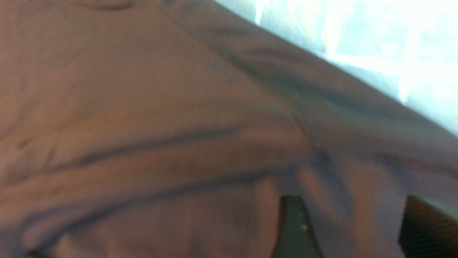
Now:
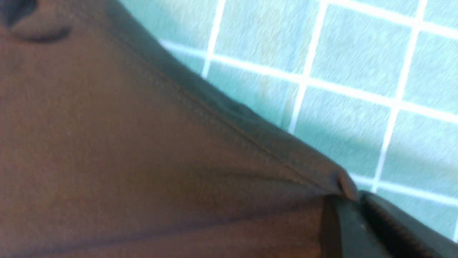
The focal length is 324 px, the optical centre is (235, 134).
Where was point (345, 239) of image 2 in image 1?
on the gripper
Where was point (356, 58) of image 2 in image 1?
out of view
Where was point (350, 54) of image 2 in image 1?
out of view
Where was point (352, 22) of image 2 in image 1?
out of view
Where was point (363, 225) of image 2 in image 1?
on the gripper
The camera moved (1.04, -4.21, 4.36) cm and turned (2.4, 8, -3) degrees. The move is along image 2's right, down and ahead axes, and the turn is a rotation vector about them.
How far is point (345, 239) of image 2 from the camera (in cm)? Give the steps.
In image 1: it moves with the camera, so can't triangulate
Depth by eye ~ 8.3 cm
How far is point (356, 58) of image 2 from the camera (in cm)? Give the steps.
In image 1: out of view, so can't triangulate
Depth by eye ~ 15.3 cm
